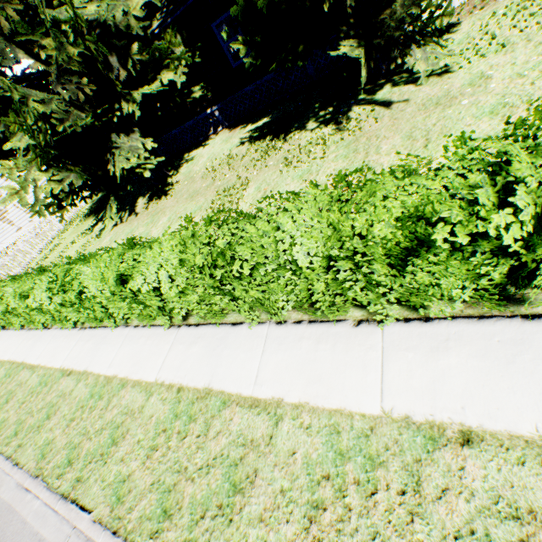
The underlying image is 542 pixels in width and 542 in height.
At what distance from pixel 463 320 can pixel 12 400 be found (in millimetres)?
10520

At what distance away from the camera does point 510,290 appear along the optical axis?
2.94 meters

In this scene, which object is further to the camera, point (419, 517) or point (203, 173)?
point (203, 173)

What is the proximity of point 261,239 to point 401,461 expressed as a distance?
276 centimetres

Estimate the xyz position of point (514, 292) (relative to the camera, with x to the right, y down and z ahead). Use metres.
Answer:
(2.61, 0.23, 2.91)

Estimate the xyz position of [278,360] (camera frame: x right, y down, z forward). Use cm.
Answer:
(11, 133, 403)

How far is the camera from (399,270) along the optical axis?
3.08m

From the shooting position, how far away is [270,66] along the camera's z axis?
8.19 metres

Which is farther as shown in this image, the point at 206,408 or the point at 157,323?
the point at 157,323

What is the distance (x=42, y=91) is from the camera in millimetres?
10000

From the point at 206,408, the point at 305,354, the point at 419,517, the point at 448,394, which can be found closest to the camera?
the point at 419,517

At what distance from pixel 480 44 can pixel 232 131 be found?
31.3 feet

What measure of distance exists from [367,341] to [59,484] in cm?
570

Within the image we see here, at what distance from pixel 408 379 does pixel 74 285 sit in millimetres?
6157

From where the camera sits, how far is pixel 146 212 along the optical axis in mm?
11953

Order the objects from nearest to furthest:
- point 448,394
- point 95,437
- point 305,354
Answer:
point 448,394
point 305,354
point 95,437

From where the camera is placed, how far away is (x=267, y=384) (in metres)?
3.88

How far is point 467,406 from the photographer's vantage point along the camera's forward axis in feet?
8.75

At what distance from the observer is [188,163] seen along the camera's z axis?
13.4 metres

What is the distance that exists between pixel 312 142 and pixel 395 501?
8.17m

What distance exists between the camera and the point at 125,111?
31.5ft

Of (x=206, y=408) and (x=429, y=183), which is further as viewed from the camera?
(x=206, y=408)

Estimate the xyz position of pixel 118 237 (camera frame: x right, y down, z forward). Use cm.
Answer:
(-657, -145, 1171)
